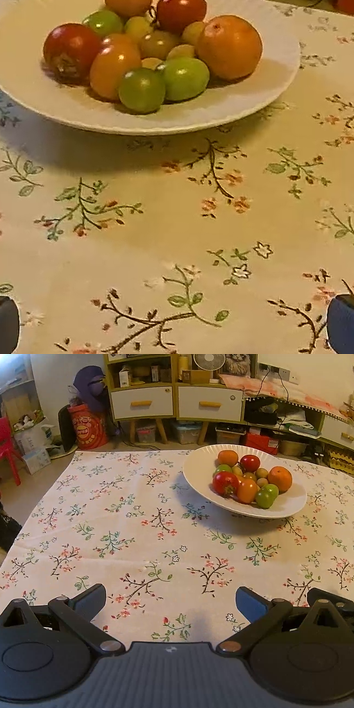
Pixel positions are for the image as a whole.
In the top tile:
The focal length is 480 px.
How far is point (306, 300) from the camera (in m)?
0.22
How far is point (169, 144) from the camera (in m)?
0.29
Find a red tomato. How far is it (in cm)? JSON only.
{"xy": [71, 49], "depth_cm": 28.7}
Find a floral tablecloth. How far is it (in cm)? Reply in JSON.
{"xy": [241, 214], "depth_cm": 25.7}
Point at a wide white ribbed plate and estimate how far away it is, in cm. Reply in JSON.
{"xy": [23, 74], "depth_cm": 29.0}
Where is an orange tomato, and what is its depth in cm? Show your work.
Pixel: (114, 68)
Edges: (95, 93), (132, 41)
Span in pixels = √((132 − 95)² + (93 − 41)²) = 64 px
Actual span ≈ 4.0 cm
Depth = focal length × actual span / span in pixels = 480 × 4.0 / 64 = 30.0 cm
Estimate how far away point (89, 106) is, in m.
0.28
